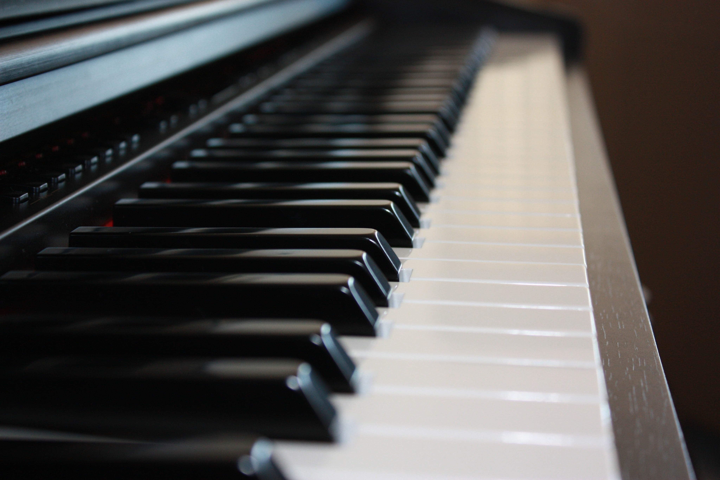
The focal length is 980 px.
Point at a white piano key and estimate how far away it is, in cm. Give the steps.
Position in the image: (474, 412)
Edge pixels: (335, 401), (601, 421)
Span in the image = √((601 − 335)² + (421 − 401)²) = 267 px
Physical span ≈ 5.4 cm
Depth = focal length × physical span ÷ span in the image = 980 × 5.4 ÷ 267 = 19.8 cm
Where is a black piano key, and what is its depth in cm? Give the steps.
Position in the image: (225, 264)
Edge pixels: (38, 255), (384, 275)
Span in the image = √((384 − 38)² + (275 − 255)²) = 347 px
Physical span ≈ 8.9 cm
Depth = focal length × physical span ÷ span in the image = 980 × 8.9 ÷ 347 = 25.1 cm
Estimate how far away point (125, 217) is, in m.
0.29
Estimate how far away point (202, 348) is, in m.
0.21
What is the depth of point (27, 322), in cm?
22.2
